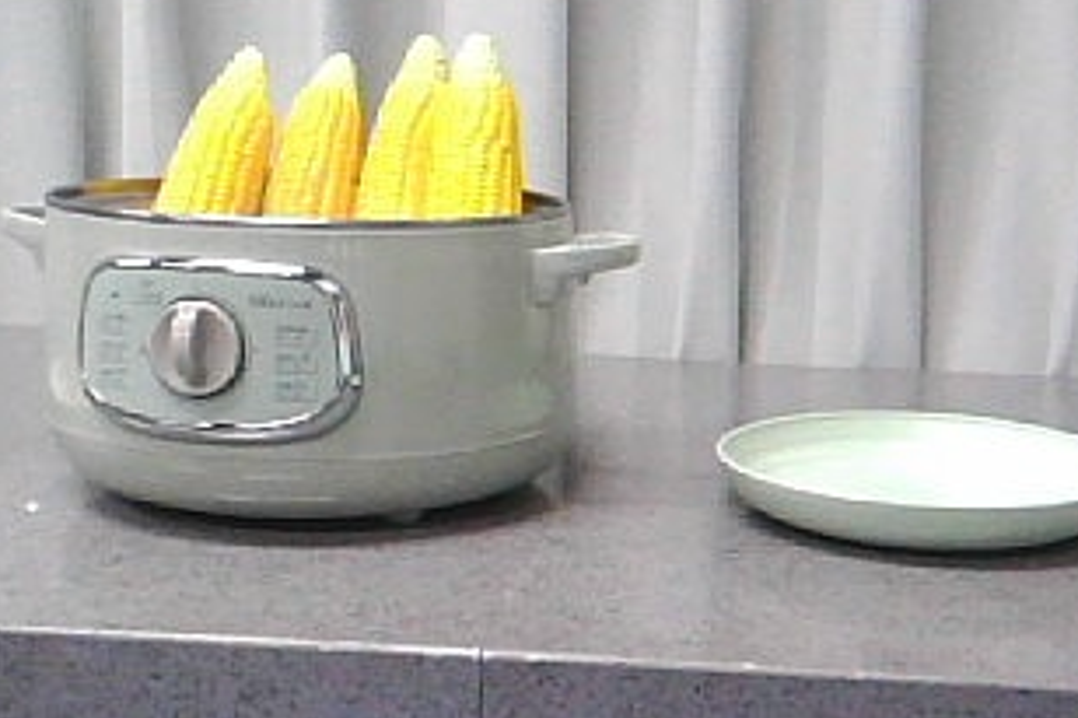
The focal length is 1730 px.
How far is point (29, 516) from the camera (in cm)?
77.7
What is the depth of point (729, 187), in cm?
119.3
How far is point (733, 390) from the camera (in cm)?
112.1
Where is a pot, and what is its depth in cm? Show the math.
Position in the image: (243, 366)
Endpoints: (48, 341), (569, 364)
Apparent size = sqrt((569 - 48)^2 + (364 - 341)^2) = 522 px
True size ≈ 22.8 cm
Depth = focal length * true size / apparent size = 1730 * 22.8 / 522 = 75.6 cm
